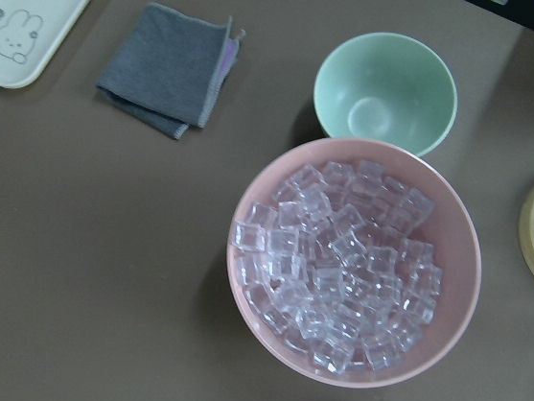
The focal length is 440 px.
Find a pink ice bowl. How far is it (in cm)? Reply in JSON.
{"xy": [353, 260], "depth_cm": 39.5}
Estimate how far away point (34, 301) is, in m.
0.451
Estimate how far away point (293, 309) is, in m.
0.372
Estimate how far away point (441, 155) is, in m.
0.465
